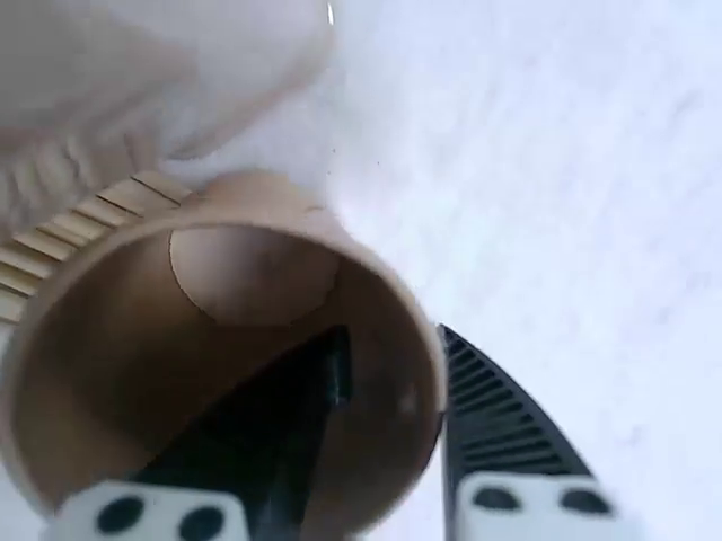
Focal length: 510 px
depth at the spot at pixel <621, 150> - 156 millimetres.
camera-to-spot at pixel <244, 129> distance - 153 millimetres.
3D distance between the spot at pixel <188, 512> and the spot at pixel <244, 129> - 112 millimetres.
